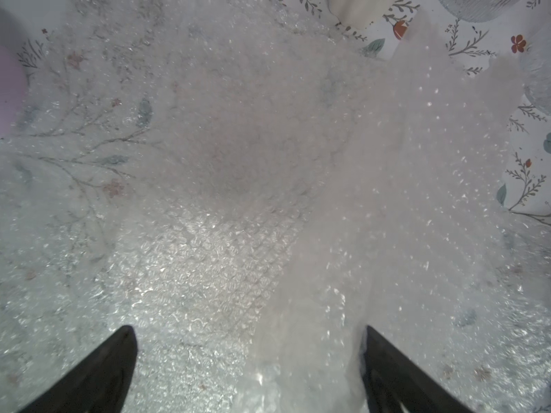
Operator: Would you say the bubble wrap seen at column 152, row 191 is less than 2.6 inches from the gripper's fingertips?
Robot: No
